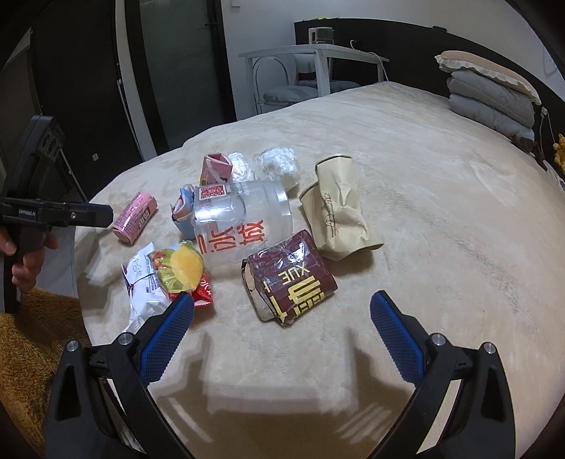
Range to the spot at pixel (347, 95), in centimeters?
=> 70.1 centimeters
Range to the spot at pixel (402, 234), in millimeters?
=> 191 millimeters
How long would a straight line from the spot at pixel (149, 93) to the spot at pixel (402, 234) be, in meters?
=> 1.520 meters
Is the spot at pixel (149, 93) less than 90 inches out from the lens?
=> Yes
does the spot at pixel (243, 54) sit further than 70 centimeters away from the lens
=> Yes
